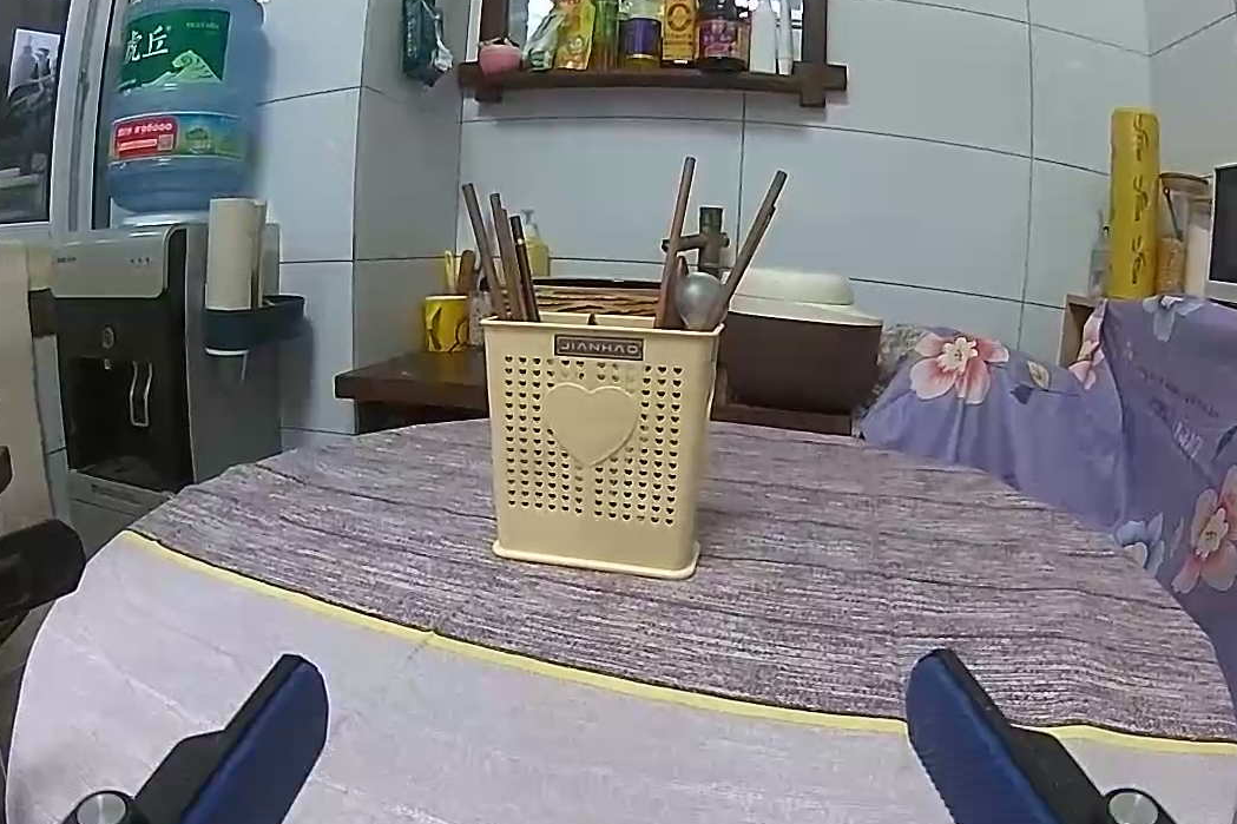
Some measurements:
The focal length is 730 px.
* **the cream perforated utensil holder width across:** 13.1 cm
* **the metal spoon depth value:** 44.8 cm
* **the cream perforated utensil holder depth (from camera):** 43.2 cm
* **estimated 3D distance, the cream perforated utensil holder located at (598,446) to the metal spoon located at (703,296):** 11.6 cm
